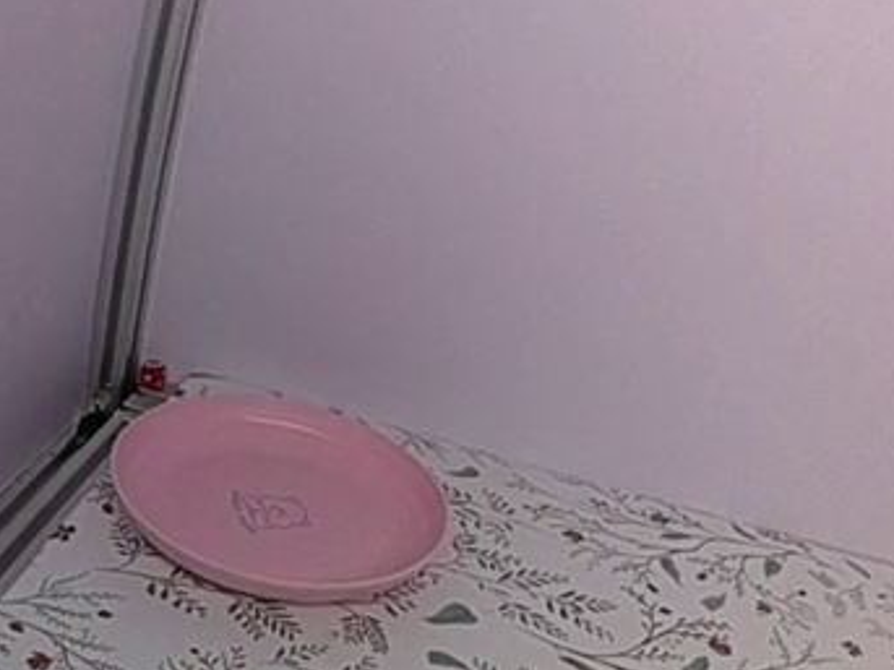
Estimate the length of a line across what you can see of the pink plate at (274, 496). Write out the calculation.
Physical size: about 19.5 cm
Edge pixels: (113, 458), (444, 540)
Apparent size = sqrt((444 - 113)^2 + (540 - 458)^2) = 341 px
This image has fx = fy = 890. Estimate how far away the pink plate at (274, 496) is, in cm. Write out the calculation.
Depth = focal length * physical size / apparent size = 890 * 19.5 / 341 = 50.9 cm
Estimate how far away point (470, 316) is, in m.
0.629
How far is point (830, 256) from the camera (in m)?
0.569
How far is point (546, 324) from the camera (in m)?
0.622
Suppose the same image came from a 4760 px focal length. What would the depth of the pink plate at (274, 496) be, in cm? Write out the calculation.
Depth = focal length * physical size / apparent size = 4760 * 19.5 / 341 = 272.2 cm
